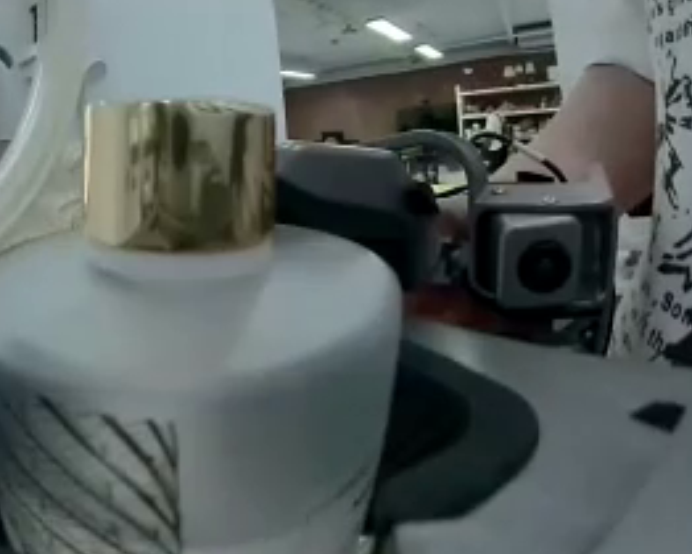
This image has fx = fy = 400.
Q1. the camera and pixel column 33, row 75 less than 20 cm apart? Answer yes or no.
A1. no

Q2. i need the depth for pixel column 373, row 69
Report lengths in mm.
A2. Maybe 5336 mm.

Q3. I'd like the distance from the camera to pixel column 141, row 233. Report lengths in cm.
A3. Somewhere near 8 cm.

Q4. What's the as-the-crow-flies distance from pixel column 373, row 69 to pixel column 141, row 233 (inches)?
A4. That's roughly 236 in.

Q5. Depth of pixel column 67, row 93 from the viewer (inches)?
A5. Around 15 in.

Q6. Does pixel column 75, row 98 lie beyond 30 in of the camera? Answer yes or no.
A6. no

